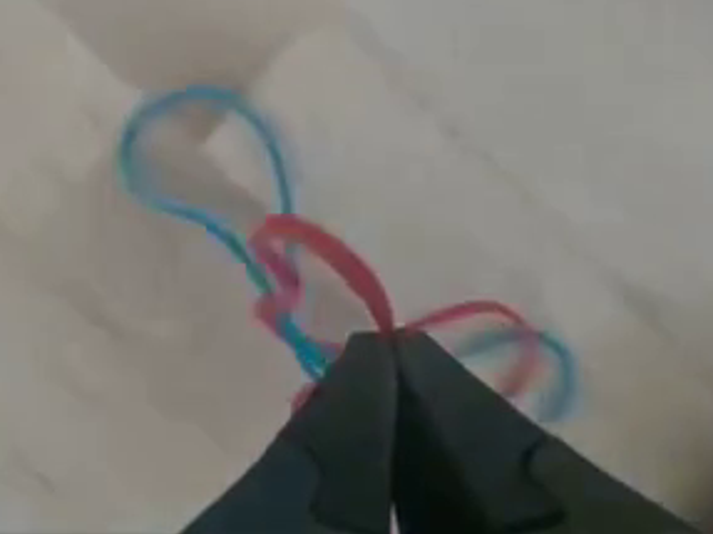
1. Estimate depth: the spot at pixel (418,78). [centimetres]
19.3 cm
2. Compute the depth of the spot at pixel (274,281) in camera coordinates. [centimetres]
20.2 cm
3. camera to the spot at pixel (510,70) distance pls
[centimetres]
19.4 cm
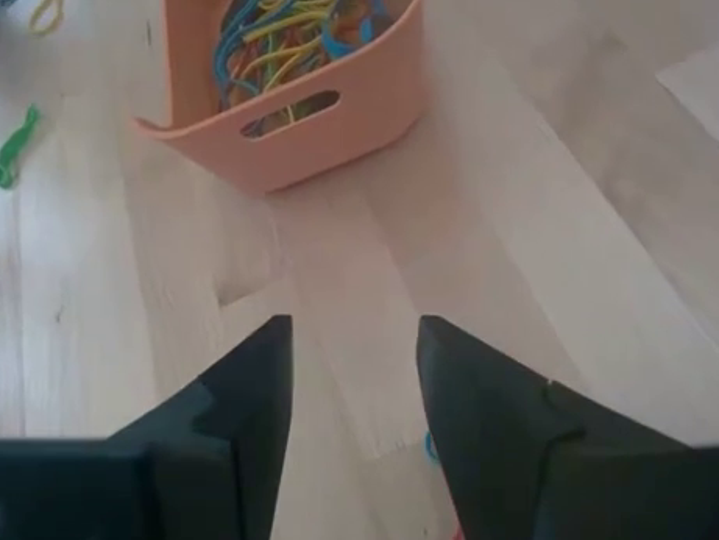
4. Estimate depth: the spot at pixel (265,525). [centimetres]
8.3 cm
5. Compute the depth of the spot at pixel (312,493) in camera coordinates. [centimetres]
21.6 cm
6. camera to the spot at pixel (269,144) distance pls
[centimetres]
23.6 cm
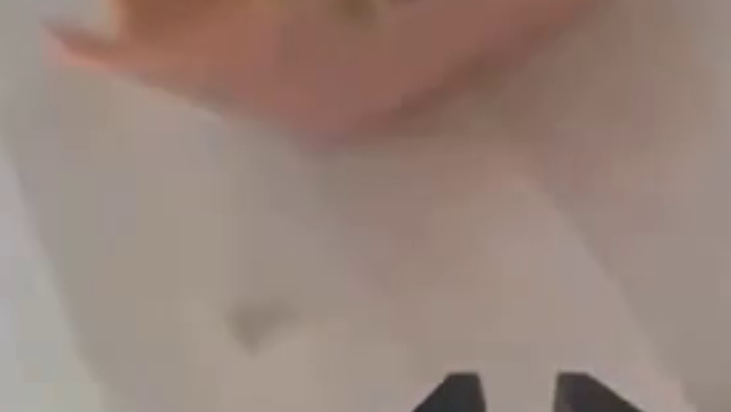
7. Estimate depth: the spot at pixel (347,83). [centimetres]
21.1 cm
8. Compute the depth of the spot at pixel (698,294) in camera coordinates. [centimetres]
19.5 cm
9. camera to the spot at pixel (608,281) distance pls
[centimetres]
20.5 cm
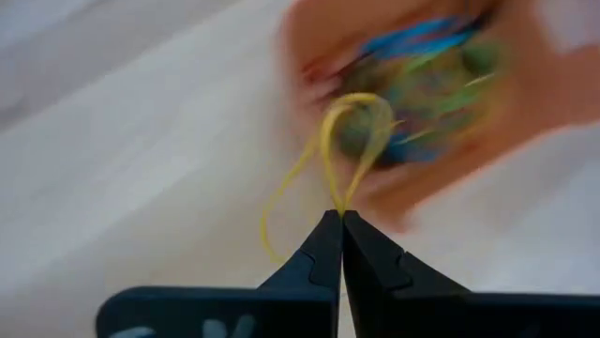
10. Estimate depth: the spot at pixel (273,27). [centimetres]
23.7 cm
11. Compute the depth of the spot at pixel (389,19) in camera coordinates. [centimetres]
23.9 cm
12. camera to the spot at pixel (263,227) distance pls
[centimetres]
22.9 cm
